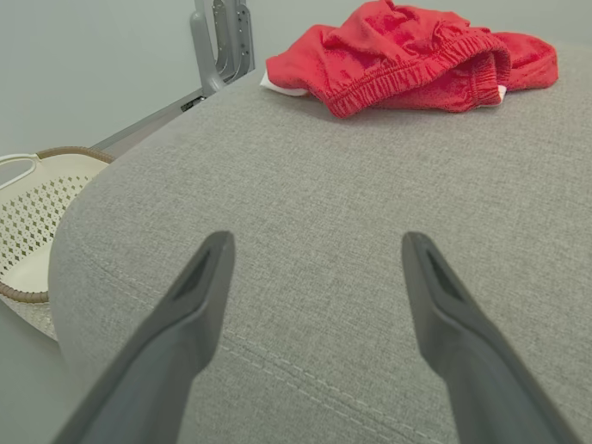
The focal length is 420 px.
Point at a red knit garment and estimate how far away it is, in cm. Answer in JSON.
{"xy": [406, 58], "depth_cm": 26.2}
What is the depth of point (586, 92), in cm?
31.1
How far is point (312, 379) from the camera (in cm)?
18.0
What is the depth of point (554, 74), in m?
0.318
